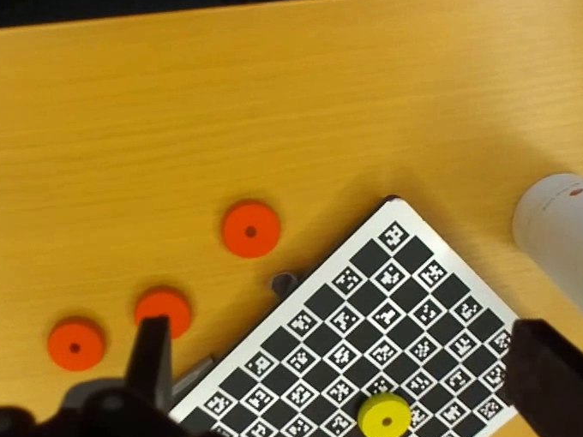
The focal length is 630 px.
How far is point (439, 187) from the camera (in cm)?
40.1
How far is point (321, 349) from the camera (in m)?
0.417
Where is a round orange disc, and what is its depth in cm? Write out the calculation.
Position in the image: (161, 302)
Edges: (139, 299), (191, 321)
Apparent span = √((191 - 139)² + (321 - 299)²) = 56 px
Actual span ≈ 3.6 cm
Distance = focal length × actual span / apparent span = 630 × 3.6 / 56 = 40.5 cm
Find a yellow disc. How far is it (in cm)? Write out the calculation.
Position in the image: (386, 411)
Edges: (357, 417), (410, 417)
Apparent span = 410 - 357 = 53 px
Actual span ≈ 3.7 cm
Distance = focal length × actual span / apparent span = 630 × 3.7 / 53 = 44.0 cm
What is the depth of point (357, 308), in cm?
40.7
